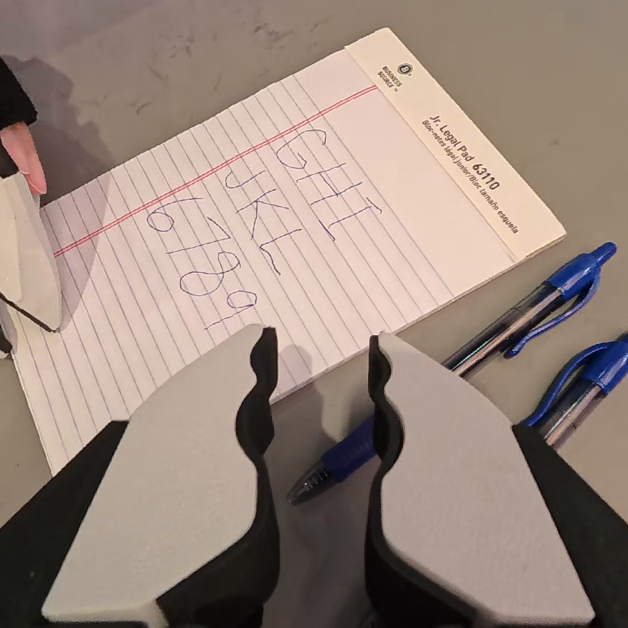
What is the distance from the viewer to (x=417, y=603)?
0.06m

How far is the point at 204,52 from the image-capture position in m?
0.25

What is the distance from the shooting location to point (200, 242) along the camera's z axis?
0.674 feet

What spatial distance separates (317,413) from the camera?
0.17 meters

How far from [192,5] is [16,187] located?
6.02 inches

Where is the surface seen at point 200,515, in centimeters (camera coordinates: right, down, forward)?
(-1.7, 3.1, 7.1)

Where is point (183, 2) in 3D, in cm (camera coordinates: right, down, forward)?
(-6.4, -15.1, 26.9)

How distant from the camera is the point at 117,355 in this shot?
18.9cm

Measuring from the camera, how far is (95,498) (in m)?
0.07

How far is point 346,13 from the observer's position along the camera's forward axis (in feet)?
0.82

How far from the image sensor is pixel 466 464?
8.1cm

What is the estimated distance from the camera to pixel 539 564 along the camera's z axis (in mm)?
63

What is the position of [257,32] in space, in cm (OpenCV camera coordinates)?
(-2.6, -12.9, 25.3)

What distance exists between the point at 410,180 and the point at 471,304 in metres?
0.06
